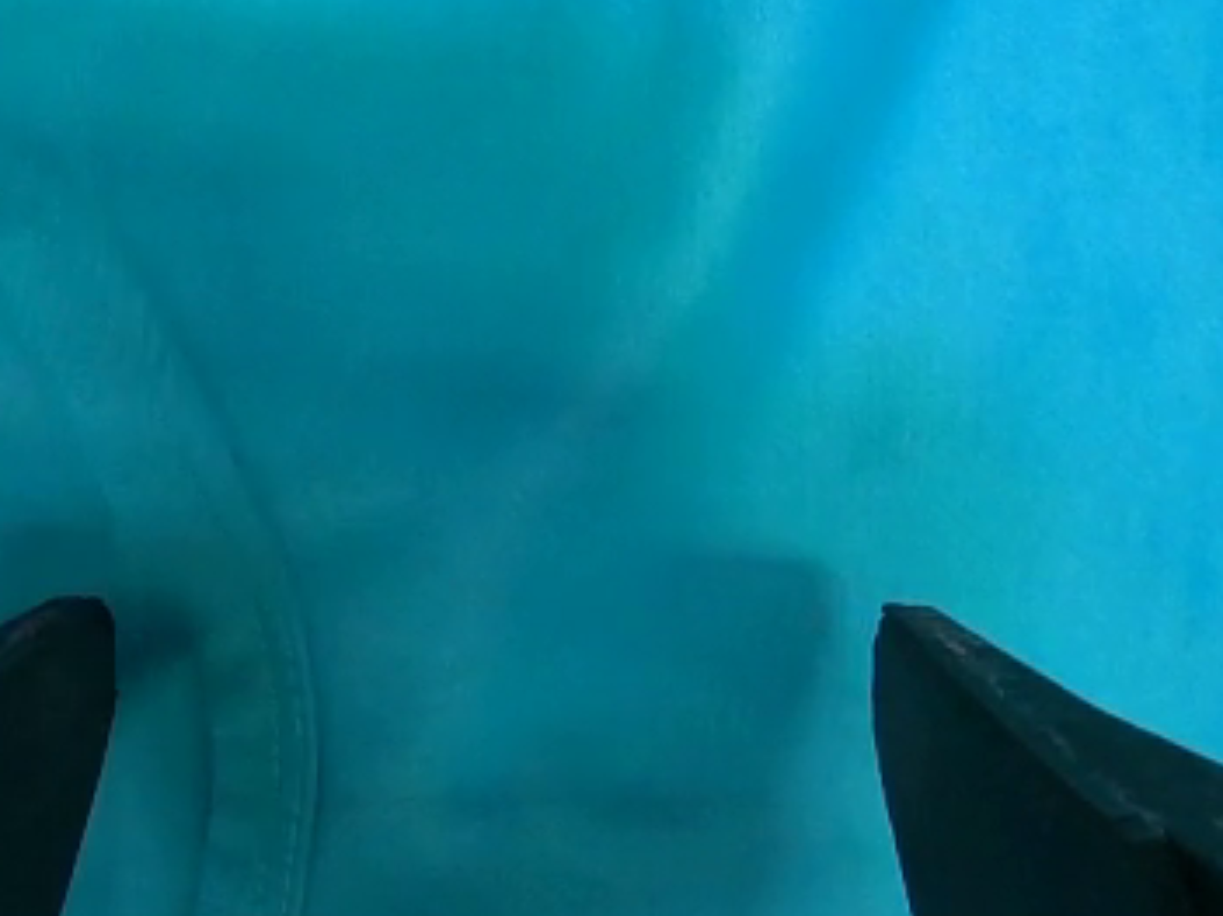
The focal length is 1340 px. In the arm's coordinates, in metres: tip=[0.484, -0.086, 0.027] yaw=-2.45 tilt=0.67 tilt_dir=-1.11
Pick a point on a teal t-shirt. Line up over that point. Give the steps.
Teal t-shirt: at (496, 179)
Spot straight below the gripper: (482, 613)
Gap right in the image ≈ 0.003 m
Gap up in the image ≈ 0.049 m
Image right, in the arm's axes = (cos(yaw), sin(yaw)) = (cos(-2.45), sin(-2.45)) = (-0.770, -0.638)
Image up, in the arm's axes = (-sin(yaw), cos(yaw)) = (0.638, -0.770)
Move = gap right * image right + gap up * image up = 0.003 * (-0.770, -0.638) + 0.049 * (0.638, -0.770) = (0.029, -0.040) m
New position = tip + move = (0.484, -0.086) + (0.029, -0.040) = (0.513, -0.126) m
Length of the move = sqrt(0.029^2 + (-0.040)^2) = 0.049 m
Lined up to begin with (within 0.02 m)? 0.049 >= 0.02, so no
